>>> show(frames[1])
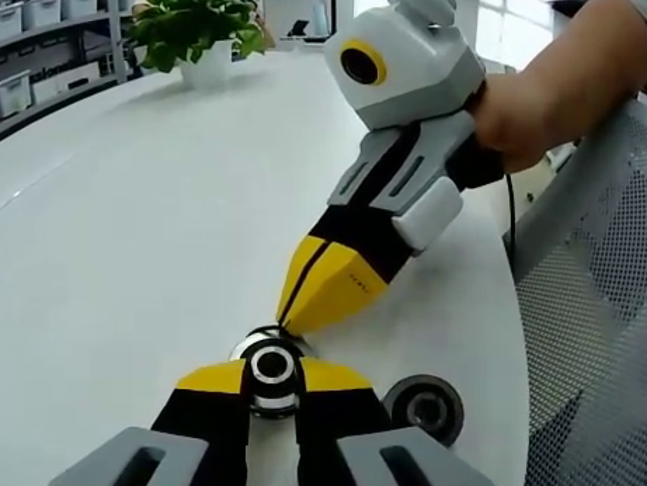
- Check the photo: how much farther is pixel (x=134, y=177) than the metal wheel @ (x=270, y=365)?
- 15.1 centimeters
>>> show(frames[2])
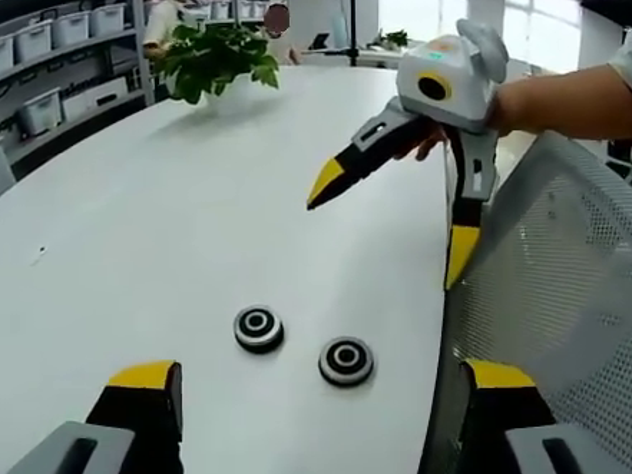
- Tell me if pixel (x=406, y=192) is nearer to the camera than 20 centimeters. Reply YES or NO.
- NO
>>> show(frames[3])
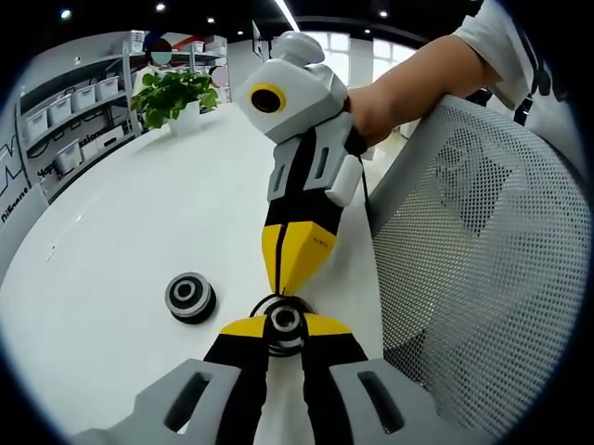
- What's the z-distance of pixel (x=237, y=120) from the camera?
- 68.6 centimeters
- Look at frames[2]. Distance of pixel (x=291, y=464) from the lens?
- 17.2 centimeters
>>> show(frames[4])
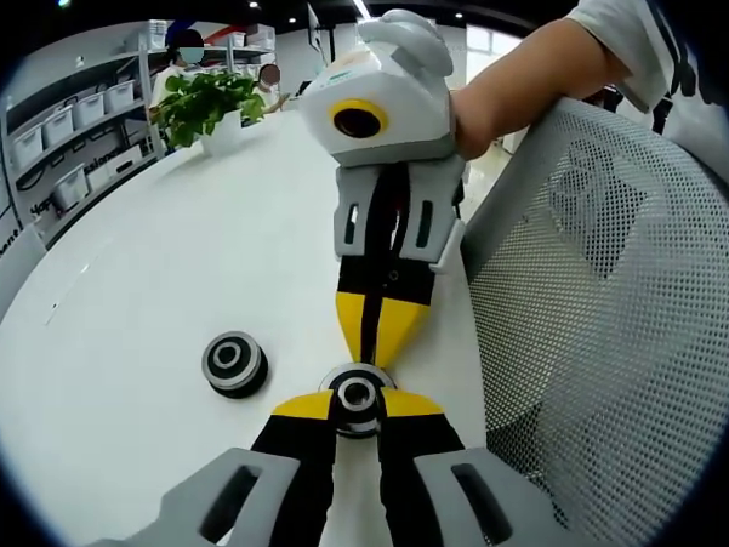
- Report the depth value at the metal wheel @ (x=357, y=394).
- 12.5 centimeters
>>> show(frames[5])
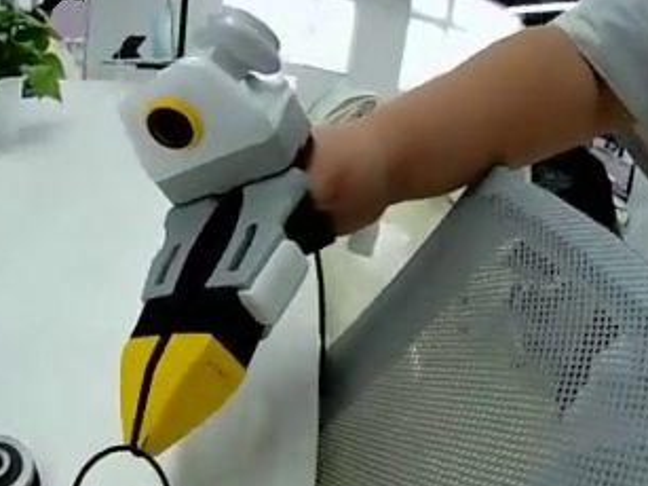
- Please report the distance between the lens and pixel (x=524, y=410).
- 19.7 centimeters
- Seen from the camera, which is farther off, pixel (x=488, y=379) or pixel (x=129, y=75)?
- pixel (x=129, y=75)
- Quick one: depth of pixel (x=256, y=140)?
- 18.5 centimeters
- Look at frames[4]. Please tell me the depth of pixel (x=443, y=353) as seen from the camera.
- 15.8 centimeters
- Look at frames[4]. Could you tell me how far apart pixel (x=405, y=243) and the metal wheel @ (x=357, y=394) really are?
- 8.4 centimeters
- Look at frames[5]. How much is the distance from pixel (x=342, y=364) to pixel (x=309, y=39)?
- 501.5 centimeters
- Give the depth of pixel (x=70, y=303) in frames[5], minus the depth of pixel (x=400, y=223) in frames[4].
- 14.7 centimeters
